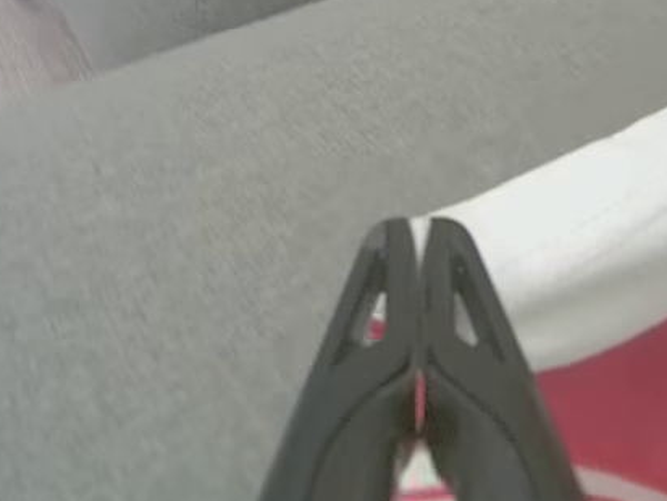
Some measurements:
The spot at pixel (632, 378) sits 21cm from the camera.
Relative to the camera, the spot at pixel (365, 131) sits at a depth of 27cm.
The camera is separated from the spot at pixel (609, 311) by 13cm.
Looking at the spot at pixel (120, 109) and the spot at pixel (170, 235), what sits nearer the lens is the spot at pixel (170, 235).
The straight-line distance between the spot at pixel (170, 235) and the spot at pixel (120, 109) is 7cm.
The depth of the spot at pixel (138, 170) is 27cm.
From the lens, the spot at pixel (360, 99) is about 28cm away.
